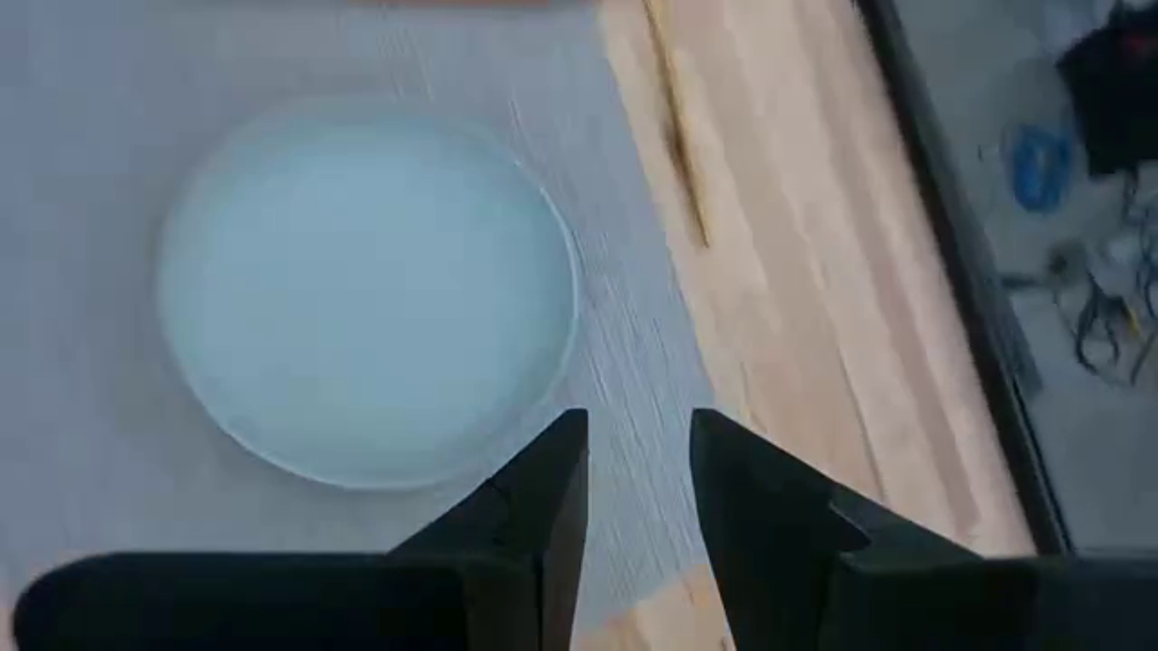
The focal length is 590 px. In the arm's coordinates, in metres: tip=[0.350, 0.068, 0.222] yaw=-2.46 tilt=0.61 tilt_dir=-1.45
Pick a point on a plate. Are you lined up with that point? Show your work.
Plate: pixel (364, 292)
Where the gripper would land if lowered vertically: (459, 420)
Gap right in the picture ≈ -0.050 m
Gap up in the picture ≈ 0.066 m
Picture right, in the arm's axes = (cos(yaw), sin(yaw)) = (cos(-2.46), sin(-2.46)) = (-0.777, -0.630)
Picture up, in the arm's axes = (-sin(yaw), cos(yaw)) = (0.630, -0.777)
Move = gap right · picture right + gap up · picture up = -0.050 · (-0.777, -0.630) + 0.066 · (0.630, -0.777) = (0.080, -0.020) m
Target = tip + move = (0.350, 0.068) + (0.080, -0.020) = (0.430, 0.048) m
Distance to move = √(0.080² + (-0.020)²) = 0.082 m
Lined up (within 0.02 m)? 0.082 ≥ 0.02, so no
